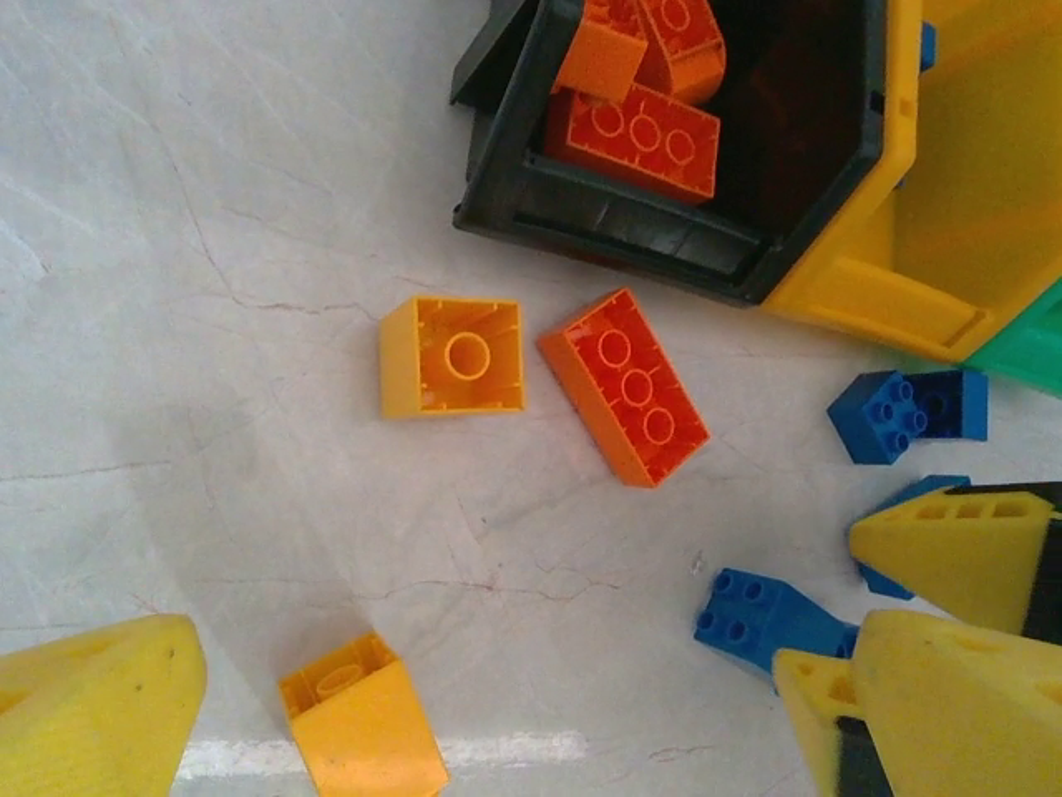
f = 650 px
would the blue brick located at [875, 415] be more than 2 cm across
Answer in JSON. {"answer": true}
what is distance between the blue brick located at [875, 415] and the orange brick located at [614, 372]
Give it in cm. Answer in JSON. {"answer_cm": 13.4}
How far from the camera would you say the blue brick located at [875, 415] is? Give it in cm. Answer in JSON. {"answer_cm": 28.2}
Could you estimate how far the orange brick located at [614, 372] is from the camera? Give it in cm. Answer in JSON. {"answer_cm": 22.7}
